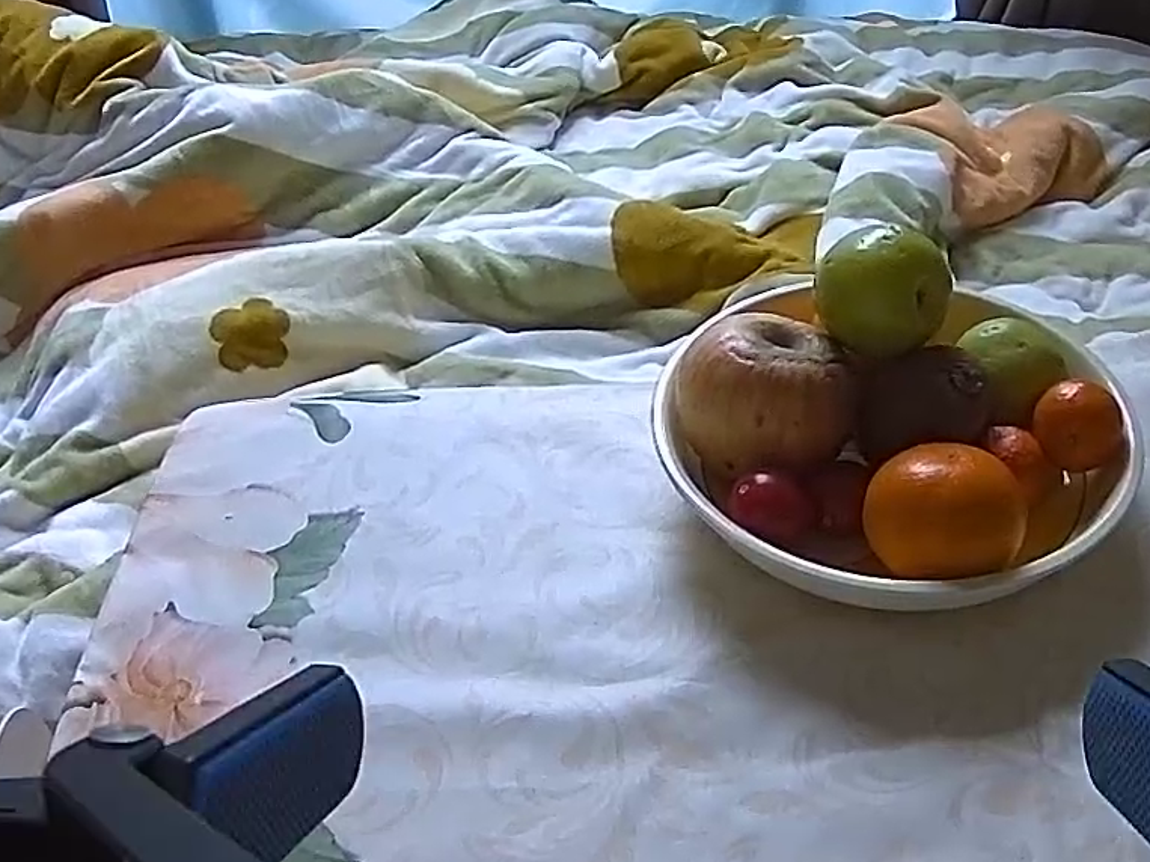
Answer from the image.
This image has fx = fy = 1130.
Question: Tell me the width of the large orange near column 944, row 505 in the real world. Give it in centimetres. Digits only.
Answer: 5.8

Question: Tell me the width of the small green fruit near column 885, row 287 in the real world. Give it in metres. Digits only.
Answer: 0.053

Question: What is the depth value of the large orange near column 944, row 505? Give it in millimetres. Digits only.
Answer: 377

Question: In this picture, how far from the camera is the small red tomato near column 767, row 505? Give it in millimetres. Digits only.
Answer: 397

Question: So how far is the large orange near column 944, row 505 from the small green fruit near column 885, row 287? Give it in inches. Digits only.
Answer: 3.5

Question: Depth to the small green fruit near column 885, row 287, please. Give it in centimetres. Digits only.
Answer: 41.7

